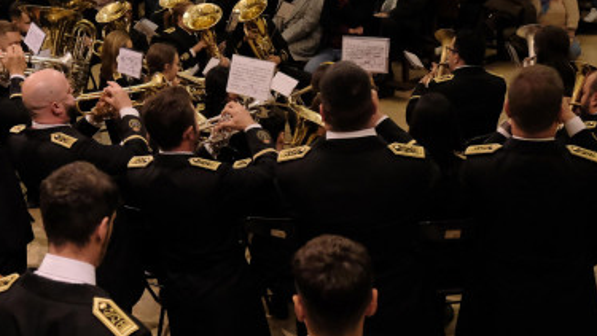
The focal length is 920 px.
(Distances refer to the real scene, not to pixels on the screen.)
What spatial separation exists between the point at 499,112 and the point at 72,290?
3.13 m

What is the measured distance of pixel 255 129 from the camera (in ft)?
12.9

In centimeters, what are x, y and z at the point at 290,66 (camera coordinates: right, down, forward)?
(-7, -83, 752)

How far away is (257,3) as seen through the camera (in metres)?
6.35

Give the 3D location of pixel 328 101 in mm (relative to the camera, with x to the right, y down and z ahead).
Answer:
(100, -223, 3070)

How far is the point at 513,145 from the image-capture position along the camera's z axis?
123 inches

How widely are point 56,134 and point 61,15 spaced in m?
4.16

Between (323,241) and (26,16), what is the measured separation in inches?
208

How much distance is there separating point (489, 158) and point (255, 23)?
3846 mm

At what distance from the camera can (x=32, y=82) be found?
3.92 meters

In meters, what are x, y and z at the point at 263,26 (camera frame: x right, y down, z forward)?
(-0.26, -1.06, 6.89)

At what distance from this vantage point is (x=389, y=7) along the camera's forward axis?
28.0 feet

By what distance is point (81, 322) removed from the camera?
2155 mm

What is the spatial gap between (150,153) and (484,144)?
1309 mm

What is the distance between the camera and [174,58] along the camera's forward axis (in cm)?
501

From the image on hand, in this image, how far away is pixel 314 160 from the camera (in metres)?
3.17

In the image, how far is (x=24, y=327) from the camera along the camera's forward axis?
2.19 metres
